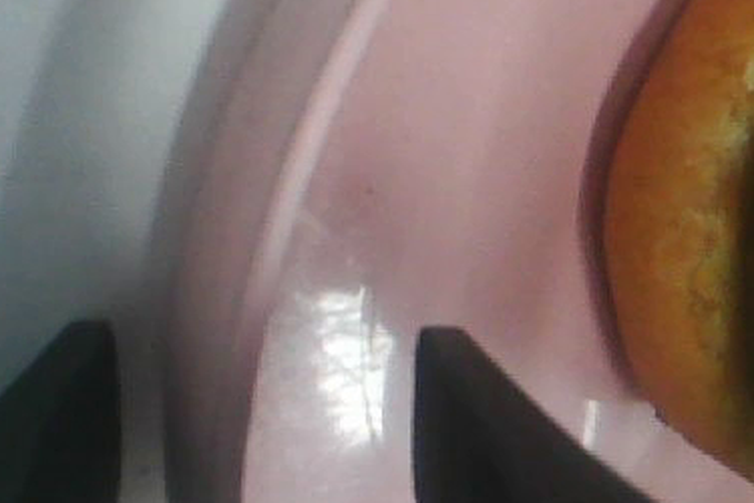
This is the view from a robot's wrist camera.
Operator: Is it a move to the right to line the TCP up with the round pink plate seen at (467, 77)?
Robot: yes
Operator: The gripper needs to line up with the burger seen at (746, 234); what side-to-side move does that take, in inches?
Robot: About 2.8 in right.
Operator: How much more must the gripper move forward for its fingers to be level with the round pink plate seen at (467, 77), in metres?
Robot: The round pink plate seen at (467, 77): 0.042 m.
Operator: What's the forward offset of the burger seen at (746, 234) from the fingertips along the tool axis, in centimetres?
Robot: About 3.3 cm.
